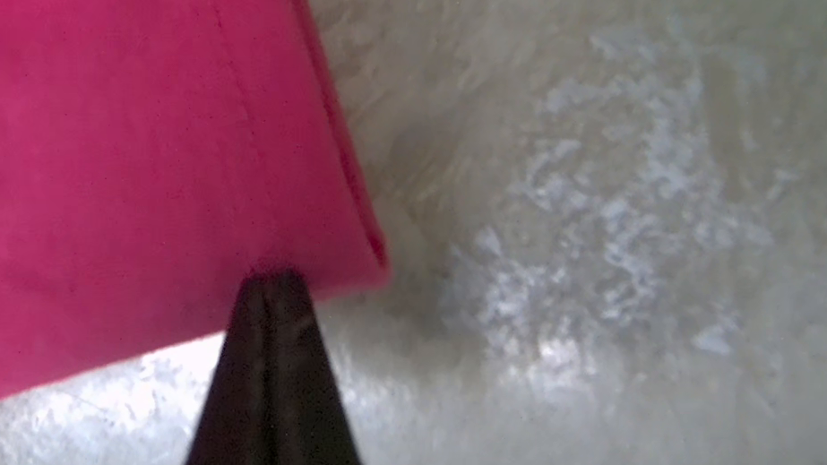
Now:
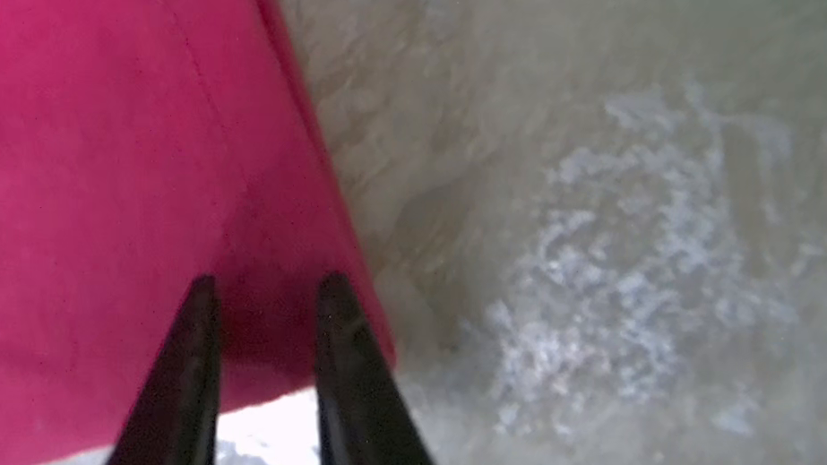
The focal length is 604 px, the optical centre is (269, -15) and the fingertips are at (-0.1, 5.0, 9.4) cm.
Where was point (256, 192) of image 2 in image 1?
[259, 121]
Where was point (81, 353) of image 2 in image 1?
[80, 276]
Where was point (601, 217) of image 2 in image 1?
[586, 145]
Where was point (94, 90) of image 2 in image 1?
[101, 21]
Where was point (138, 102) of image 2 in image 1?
[151, 28]
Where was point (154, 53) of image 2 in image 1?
out of view
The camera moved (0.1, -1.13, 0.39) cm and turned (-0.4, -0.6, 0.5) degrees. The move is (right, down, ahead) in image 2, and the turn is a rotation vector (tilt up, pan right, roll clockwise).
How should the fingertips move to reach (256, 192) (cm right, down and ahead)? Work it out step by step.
In image 1: (259, 121)
Lens distortion: small
Without the rotation = (259, 121) rotated by (0.4, 0.6, -0.5) degrees = (267, 117)
Parallax in y = 117 - 192 = -75 px
Pixels from centre = 117 - (-15) = 132 px
Depth = (focal length × move down - pixels from centre × move ahead) / parallax = (604 × (-1.13) - 132 × 0.39) / (-75) = (-682.52 - 51.48) / (-75) = -734 / (-75) = 9.8 cm
Right of the camera ≈ -0.2 cm
Down from the camera ≈ 3.1 cm
From the fingertips = (right, down, depth) - fingertips = (-0.2, 3.1, 9.8) - (-0.1, 5.0, 9.4) = (-0.1, -1.9, 0.4) cm
If I closed now, would that point be between the fingertips? maybe
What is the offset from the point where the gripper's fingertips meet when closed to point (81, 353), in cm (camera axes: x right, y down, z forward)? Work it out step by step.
In image 1: (80, 276)
Lens distortion: small
Without the rotation = (80, 276) rotated by (0.4, 0.6, -0.5) degrees = (90, 272)
Parallax in y = 272 - 353 = -81 px
Pixels from centre = 272 - (-15) = 287 px
Depth = (focal length × move down - pixels from centre × move ahead) / parallax = (604 × (-1.13) - 287 × 0.39) / (-81) = (-682.52 - 111.93) / (-81) = -794.45 / (-81) = 9.8 cm
Right of the camera ≈ -3.1 cm
Down from the camera ≈ 5.6 cm
From the fingertips = (right, down, depth) - fingertips = (-3.1, 5.6, 9.8) - (-0.1, 5.0, 9.4) = (-3.0, 0.6, 0.4) cm
If I closed now, would that point be between the fingertips? maybe
